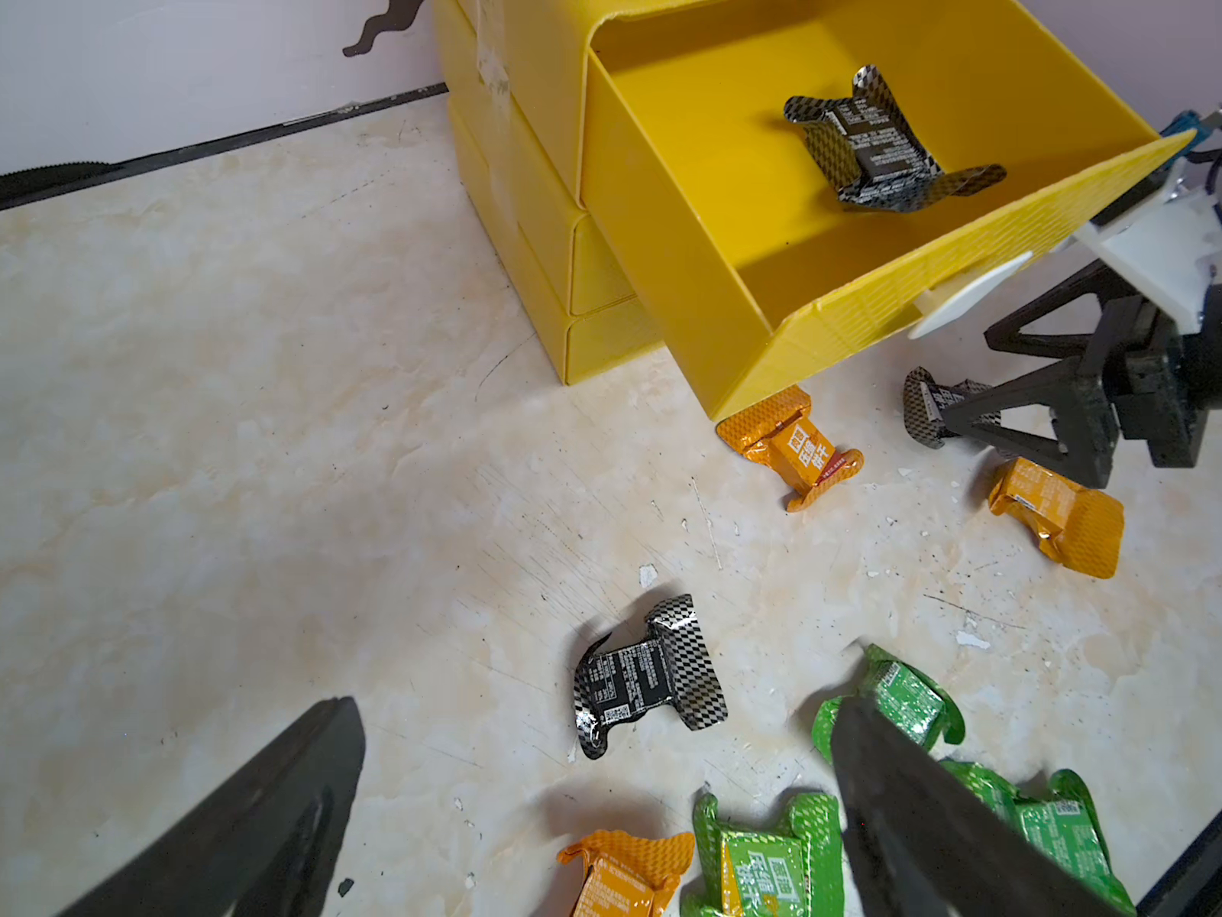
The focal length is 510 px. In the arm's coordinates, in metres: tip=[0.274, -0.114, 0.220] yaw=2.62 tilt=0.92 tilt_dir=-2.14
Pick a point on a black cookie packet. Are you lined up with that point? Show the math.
Black cookie packet: pixel (652, 673)
Going straight down, the gripper lands at: (562, 713)
Gap right in the picture ≈ 0.048 m
Gap up in the picture ≈ 0.018 m
Picture right, in the arm's axes = (cos(yaw), sin(yaw)) = (cos(2.62), sin(2.62)) = (-0.867, 0.498)
Picture up, in the arm's axes = (-sin(yaw), cos(yaw)) = (-0.498, -0.867)
Move = gap right × picture right + gap up × picture up = 0.048 × (-0.867, 0.498) + 0.018 × (-0.498, -0.867) = (-0.051, 0.008) m
Goal = tip + move = (0.274, -0.114) + (-0.051, 0.008) = (0.223, -0.106) m
Distance to move = √((-0.051)² + 0.008²) = 0.052 m
Lined up (within 0.02 m)? 0.052 ≥ 0.02, so no
